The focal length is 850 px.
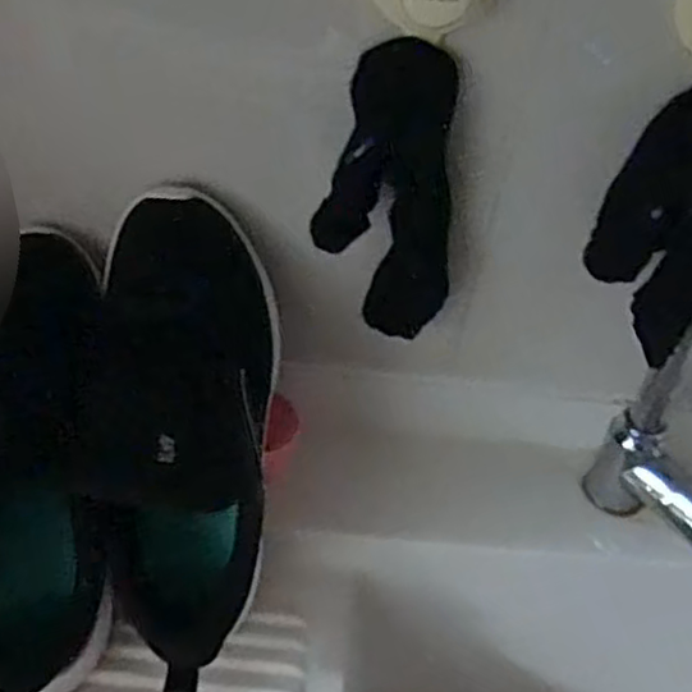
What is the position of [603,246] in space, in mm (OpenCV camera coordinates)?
(155, -60, 513)

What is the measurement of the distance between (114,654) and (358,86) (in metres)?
0.374

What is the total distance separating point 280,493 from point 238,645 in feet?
0.344

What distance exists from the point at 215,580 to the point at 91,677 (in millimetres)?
108

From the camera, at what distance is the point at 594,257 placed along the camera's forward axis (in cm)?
52.1

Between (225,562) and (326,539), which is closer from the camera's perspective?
(225,562)

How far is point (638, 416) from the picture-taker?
0.595 metres

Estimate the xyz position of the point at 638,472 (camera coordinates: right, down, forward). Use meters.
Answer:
(0.206, 0.089, 0.607)

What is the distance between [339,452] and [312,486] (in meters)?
0.031

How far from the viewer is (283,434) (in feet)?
1.977

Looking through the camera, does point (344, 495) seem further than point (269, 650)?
Yes

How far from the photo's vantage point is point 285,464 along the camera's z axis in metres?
0.605

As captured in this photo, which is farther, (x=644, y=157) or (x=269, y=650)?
(x=269, y=650)

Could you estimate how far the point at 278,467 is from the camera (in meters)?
0.603

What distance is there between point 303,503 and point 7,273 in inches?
11.29

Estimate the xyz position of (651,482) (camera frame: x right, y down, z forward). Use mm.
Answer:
(213, 95, 603)

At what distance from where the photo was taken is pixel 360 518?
623 millimetres

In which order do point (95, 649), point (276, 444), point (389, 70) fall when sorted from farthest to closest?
point (276, 444) → point (95, 649) → point (389, 70)

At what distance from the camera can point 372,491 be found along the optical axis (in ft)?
2.048

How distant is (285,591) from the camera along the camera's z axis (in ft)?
1.980

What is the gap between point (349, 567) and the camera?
62.2cm

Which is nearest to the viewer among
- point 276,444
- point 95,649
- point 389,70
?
point 389,70

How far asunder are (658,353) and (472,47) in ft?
0.742
